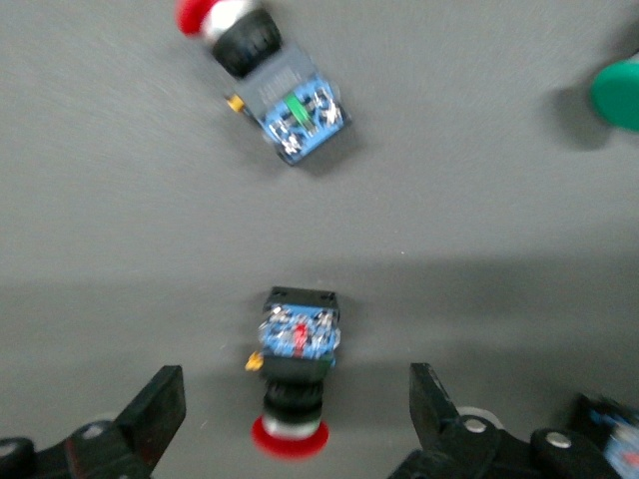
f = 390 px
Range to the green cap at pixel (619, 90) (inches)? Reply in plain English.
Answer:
Approximately 6.7 inches.
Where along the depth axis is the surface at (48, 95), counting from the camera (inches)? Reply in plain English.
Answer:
Maybe 7.1 inches.
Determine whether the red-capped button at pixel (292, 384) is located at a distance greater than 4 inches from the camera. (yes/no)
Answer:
Yes
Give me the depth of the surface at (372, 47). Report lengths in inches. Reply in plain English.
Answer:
7.1 inches, roughly.
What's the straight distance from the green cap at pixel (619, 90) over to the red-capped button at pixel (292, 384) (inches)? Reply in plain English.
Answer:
It comes to 7.8 inches.
